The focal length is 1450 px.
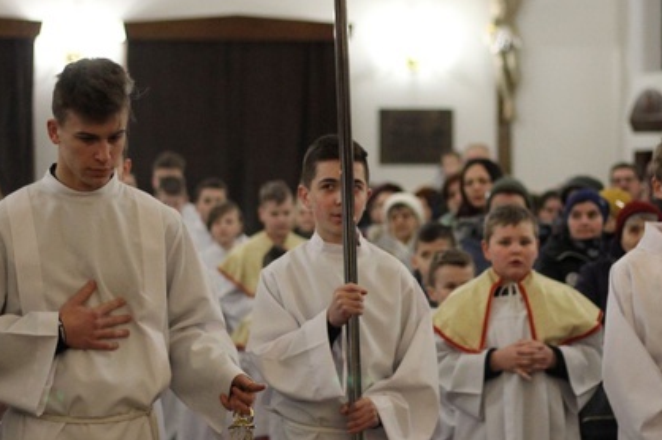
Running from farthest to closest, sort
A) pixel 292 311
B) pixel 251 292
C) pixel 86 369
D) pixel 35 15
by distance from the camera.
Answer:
pixel 35 15 > pixel 251 292 > pixel 292 311 > pixel 86 369

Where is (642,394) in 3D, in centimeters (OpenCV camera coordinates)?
(116, 65, 538)

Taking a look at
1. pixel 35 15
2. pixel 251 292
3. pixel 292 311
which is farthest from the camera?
pixel 35 15

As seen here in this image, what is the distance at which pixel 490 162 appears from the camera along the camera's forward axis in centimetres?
973

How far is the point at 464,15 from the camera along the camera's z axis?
59.4ft

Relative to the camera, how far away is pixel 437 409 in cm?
526

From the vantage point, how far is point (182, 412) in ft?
33.1

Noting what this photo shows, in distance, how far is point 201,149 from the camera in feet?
58.5

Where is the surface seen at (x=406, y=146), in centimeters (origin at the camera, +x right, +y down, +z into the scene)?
(94, -92, 1804)

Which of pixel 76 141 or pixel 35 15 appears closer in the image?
pixel 76 141

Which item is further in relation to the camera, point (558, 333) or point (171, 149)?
point (171, 149)

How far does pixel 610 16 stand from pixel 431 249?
11115 millimetres

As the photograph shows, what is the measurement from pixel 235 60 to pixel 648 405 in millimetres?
12990

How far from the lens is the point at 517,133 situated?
1821cm

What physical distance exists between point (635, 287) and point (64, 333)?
7.50ft

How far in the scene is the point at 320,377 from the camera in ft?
16.7

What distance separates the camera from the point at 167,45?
58.0 feet

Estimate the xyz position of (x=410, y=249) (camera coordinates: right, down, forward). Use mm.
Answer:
(510, 187, 9246)

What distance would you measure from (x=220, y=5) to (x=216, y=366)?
13.6m

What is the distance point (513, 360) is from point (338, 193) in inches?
42.0

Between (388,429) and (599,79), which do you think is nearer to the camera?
(388,429)

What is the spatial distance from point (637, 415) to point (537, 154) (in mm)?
13029

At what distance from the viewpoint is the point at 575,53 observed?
18.2 m
